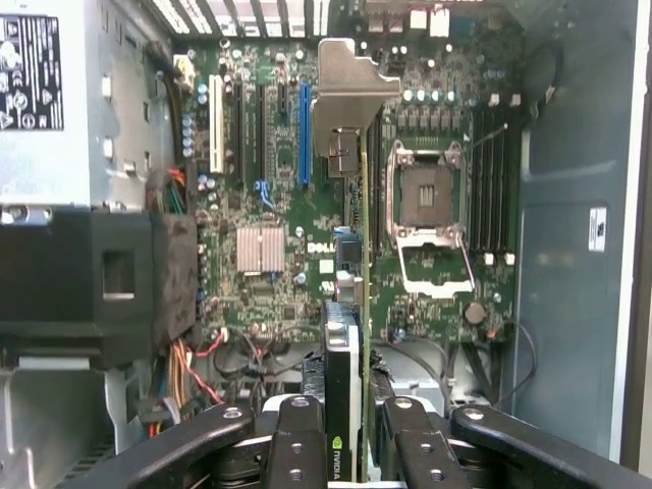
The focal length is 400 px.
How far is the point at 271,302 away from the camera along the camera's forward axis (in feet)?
1.278

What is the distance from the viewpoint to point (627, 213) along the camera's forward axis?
24.3 cm

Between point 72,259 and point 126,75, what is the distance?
0.138 meters

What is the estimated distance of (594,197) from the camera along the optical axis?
0.284 m

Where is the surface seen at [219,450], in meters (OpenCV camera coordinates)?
(-0.024, 0.046, 0.092)

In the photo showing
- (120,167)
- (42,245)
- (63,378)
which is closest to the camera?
(42,245)

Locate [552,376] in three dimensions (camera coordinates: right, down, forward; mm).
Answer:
(189, 106, 330)

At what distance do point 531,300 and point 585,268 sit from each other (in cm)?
8.2

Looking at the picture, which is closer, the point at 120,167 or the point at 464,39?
the point at 120,167

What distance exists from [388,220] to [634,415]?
23.1cm

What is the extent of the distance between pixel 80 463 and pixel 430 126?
431 millimetres

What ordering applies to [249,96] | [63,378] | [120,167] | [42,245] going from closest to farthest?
[42,245] < [120,167] < [63,378] < [249,96]

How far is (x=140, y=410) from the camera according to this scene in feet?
0.906

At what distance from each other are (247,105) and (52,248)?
21.3cm

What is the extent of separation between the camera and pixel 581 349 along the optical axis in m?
0.291

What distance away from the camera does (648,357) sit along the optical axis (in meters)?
0.246

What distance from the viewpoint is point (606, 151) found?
271 mm

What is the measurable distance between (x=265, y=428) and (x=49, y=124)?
0.747ft

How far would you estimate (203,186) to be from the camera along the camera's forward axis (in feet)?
1.214

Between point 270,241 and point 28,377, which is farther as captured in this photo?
point 270,241

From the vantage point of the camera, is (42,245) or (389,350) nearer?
(42,245)

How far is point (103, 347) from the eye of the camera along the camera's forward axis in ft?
0.812

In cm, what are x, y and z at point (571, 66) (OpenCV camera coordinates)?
(19.3, -14.4, 31.2)
